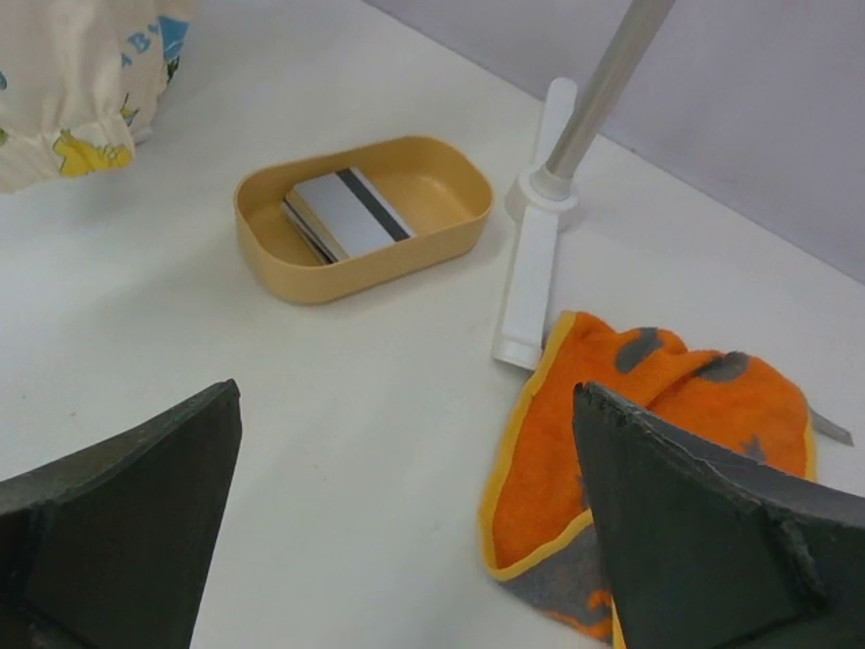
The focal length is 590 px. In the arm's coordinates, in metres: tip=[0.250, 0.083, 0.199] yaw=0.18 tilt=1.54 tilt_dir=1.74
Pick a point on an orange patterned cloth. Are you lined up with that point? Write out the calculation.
Orange patterned cloth: at (718, 392)
Where the gripper would land, going straight down: (333, 581)
Gap right in the image: about 0.235 m
Gap up in the image: about 0.116 m
Image right, in the arm's axes = (cos(yaw), sin(yaw)) = (cos(0.18), sin(0.18)) = (0.984, 0.179)
Image up, in the arm's axes = (-sin(yaw), cos(yaw)) = (-0.179, 0.984)
Move = gap right * image right + gap up * image up = 0.235 * (0.984, 0.179) + 0.116 * (-0.179, 0.984) = (0.210, 0.156) m
New position = tip + move = (0.250, 0.083) + (0.210, 0.156) = (0.460, 0.239) m
Length of the move = sqrt(0.210^2 + 0.156^2) = 0.262 m
Lined up (within 0.02 m)? 0.262 >= 0.02, so no
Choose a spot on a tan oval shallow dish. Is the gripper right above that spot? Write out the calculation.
Tan oval shallow dish: at (423, 175)
Where the gripper would land, going straight down: (333, 581)
Gap right in the image: about 0.049 m
Gap up in the image: about 0.320 m
Image right, in the arm's axes = (cos(yaw), sin(yaw)) = (cos(0.18), sin(0.18)) = (0.984, 0.179)
Image up, in the arm's axes = (-sin(yaw), cos(yaw)) = (-0.179, 0.984)
Move = gap right * image right + gap up * image up = 0.049 * (0.984, 0.179) + 0.320 * (-0.179, 0.984) = (-0.009, 0.324) m
New position = tip + move = (0.250, 0.083) + (-0.009, 0.324) = (0.241, 0.407) m
Length of the move = sqrt((-0.009)^2 + 0.324^2) = 0.324 m
Lined up (within 0.02 m)? 0.324 >= 0.02, so no
